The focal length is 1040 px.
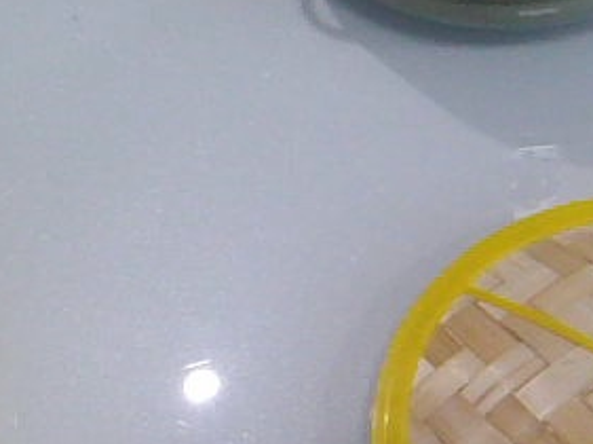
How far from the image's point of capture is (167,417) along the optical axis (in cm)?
42.2

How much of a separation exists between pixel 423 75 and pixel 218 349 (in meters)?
0.181

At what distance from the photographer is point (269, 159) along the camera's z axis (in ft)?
1.644

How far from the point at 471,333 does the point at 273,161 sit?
0.147m

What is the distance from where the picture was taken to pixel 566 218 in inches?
17.02

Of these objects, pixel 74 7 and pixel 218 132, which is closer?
pixel 218 132

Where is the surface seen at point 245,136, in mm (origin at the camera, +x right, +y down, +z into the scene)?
(-24, -42, 513)

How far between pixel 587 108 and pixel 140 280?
226mm

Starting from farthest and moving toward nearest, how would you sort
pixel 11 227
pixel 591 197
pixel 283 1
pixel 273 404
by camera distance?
pixel 283 1 → pixel 11 227 → pixel 591 197 → pixel 273 404

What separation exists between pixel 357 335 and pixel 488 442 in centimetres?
8.7

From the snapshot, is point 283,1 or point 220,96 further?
point 283,1

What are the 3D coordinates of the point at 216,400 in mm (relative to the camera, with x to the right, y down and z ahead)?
(-33, 73, 424)

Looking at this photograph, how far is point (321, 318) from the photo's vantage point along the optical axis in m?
0.442

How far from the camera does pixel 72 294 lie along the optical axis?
0.466 metres

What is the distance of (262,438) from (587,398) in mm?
129

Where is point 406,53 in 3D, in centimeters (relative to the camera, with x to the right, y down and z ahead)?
(5.6, -8.6, 53.4)

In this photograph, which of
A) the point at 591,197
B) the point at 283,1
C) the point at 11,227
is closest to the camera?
the point at 591,197

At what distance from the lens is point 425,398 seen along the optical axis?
38.7 centimetres

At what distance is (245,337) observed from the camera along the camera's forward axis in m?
0.441

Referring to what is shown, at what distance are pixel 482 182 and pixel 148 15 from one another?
21.4 centimetres

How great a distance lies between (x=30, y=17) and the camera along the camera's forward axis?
58.6 centimetres

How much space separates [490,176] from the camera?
478 millimetres
